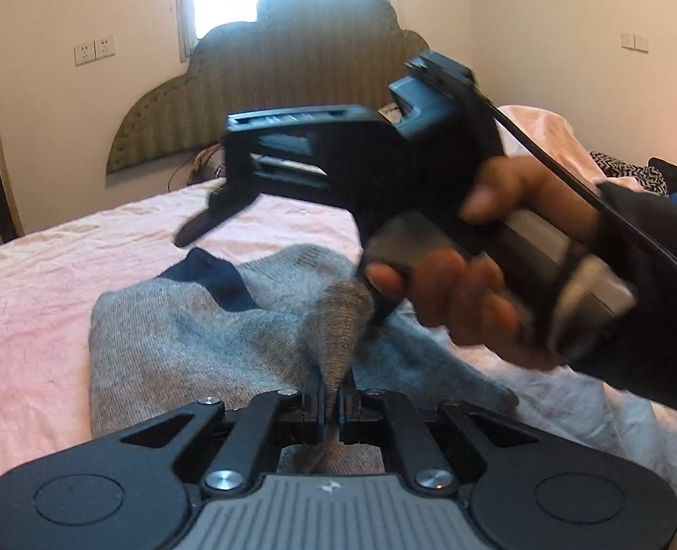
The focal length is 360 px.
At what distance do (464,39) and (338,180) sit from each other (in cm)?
241.1

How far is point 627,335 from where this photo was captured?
101 millimetres

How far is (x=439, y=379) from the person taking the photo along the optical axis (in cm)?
20.2

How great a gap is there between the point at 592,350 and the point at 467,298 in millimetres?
58

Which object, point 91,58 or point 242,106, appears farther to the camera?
point 242,106

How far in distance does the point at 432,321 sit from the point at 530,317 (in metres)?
0.049

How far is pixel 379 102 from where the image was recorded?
173.9 cm

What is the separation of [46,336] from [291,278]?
271 mm

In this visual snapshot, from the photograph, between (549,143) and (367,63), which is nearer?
(549,143)

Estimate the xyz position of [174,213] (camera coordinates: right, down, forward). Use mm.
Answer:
(-276, -106, 555)

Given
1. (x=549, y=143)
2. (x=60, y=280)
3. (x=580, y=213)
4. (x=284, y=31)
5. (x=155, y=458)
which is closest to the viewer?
(x=155, y=458)

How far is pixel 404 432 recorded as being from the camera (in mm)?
77

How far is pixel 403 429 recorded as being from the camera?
79 millimetres

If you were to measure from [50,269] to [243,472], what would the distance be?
54.2 cm

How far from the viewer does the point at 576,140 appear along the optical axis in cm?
68.7

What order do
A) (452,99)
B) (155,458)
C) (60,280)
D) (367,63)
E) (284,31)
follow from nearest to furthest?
(155,458) < (452,99) < (60,280) < (284,31) < (367,63)

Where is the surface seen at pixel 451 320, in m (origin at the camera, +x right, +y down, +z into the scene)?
(0.052, 0.020, 0.157)

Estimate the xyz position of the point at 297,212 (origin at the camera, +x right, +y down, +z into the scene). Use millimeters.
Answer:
(-59, -91, 515)

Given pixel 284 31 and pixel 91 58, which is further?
pixel 284 31

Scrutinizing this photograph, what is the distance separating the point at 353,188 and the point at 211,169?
3.723ft

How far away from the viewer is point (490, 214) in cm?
13.7

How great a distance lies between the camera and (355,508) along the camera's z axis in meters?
0.052

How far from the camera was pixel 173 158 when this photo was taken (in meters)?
1.319
